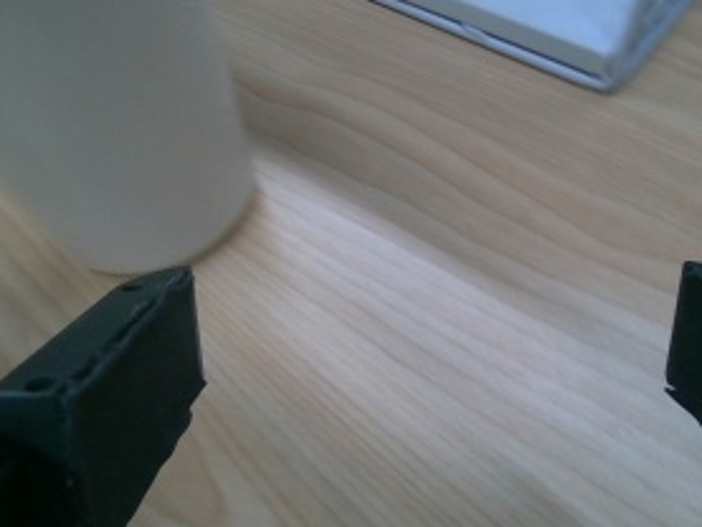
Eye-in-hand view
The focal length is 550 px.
the depth at the white cup at pixel (67, 97)?
The white cup at pixel (67, 97) sits about 4.7 inches away.
How far off is pixel (601, 13) from whoever took this picture?
About 7.8 inches from the camera.
